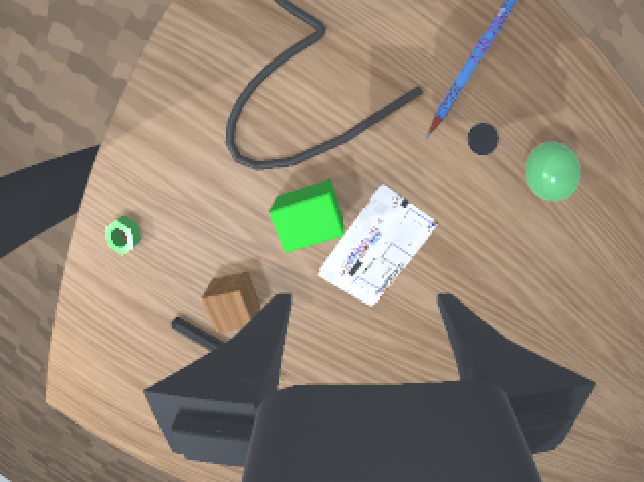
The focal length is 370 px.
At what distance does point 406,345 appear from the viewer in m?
0.309

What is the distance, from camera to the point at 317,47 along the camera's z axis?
22.1 centimetres

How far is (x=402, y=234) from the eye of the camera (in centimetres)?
26.9

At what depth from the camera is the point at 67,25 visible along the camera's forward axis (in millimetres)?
934

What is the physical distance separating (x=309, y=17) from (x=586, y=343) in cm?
39.7

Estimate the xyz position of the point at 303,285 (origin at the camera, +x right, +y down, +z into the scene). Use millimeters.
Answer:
(-14, 35, 288)

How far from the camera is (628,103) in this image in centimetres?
21.9

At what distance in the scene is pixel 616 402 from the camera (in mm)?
352

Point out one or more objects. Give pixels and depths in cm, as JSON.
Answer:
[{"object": "coin", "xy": [483, 140], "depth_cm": 23.9}, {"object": "card", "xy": [378, 247], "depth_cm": 27.3}, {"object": "screwdriver", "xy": [198, 335], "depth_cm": 29.7}, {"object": "pen", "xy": [479, 53], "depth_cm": 21.0}, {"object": "ball", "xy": [552, 172], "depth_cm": 20.9}, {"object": "block", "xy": [307, 216], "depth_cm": 22.5}]

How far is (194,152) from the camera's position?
25.0cm

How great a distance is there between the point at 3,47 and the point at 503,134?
172.4 centimetres

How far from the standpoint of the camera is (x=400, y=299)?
0.291 metres

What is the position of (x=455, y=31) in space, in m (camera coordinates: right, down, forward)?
(0.089, -0.143, 0.212)
